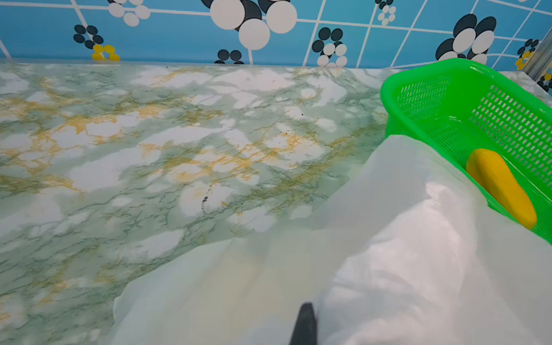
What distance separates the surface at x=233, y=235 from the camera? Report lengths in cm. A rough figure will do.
35 centimeters
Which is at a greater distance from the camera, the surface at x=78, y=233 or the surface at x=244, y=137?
the surface at x=244, y=137
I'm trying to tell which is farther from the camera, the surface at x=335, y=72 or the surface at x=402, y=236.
the surface at x=335, y=72
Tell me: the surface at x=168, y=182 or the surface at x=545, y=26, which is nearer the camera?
the surface at x=168, y=182
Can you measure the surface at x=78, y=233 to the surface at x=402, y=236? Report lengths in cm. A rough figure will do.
33 centimeters
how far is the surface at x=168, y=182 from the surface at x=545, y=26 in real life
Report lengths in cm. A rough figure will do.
86 centimeters
